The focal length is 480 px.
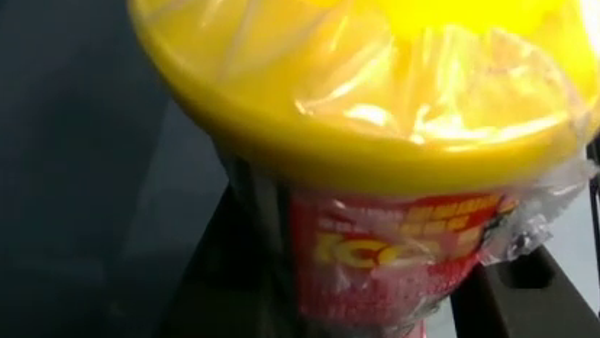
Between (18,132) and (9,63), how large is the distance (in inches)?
2.61

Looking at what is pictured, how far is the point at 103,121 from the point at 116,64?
0.050m

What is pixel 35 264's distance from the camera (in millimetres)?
253

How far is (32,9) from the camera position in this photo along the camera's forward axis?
36.9cm

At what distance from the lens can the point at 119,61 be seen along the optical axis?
335mm

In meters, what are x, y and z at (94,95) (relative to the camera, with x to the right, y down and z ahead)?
(-0.133, -0.048, 0.318)

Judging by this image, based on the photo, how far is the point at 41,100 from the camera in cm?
31.7

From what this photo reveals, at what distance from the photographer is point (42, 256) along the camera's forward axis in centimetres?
25.6

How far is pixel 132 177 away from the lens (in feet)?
0.925

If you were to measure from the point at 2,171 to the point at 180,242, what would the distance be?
11.8cm

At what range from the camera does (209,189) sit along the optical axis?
0.909 feet

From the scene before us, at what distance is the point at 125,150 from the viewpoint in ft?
0.963

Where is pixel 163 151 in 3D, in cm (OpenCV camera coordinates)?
(-8.2, -1.0, 29.2)

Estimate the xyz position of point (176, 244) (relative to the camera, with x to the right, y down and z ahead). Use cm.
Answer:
(-6.5, 4.0, 25.8)

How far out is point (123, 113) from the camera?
0.309 meters

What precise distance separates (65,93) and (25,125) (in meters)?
0.032
